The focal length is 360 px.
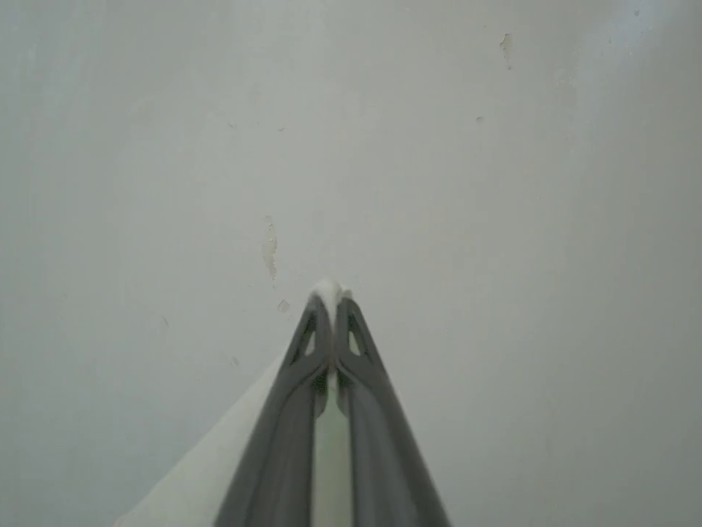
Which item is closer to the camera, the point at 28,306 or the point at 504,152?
the point at 504,152

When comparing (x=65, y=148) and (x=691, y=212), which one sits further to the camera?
(x=65, y=148)

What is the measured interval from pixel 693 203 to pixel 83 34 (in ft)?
2.930

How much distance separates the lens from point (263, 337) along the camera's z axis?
0.465 meters

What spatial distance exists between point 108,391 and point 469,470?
498 millimetres

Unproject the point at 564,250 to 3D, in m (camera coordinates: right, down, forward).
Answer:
(0.233, -0.014, 0.406)

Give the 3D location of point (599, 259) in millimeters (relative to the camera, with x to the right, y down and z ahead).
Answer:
(266, -4, 398)

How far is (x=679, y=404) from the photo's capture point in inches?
14.25

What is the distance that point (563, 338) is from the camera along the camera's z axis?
1.290ft

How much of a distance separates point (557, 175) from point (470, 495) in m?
0.364

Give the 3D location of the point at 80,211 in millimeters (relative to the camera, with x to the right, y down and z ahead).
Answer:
(-441, -85, 559)

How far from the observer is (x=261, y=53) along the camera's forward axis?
51.9 centimetres

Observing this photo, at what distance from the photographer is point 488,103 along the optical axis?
17.83 inches

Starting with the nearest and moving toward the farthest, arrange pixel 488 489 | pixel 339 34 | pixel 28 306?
pixel 488 489 → pixel 339 34 → pixel 28 306

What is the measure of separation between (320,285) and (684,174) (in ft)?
1.386

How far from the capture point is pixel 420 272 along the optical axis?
435mm

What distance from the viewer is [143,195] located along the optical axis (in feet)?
1.769

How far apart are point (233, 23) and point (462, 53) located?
334 mm

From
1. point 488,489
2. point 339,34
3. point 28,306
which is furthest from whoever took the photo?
point 28,306

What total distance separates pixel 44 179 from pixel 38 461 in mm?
461

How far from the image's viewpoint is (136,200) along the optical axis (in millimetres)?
541

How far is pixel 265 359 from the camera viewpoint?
0.460m

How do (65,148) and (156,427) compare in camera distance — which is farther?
(65,148)
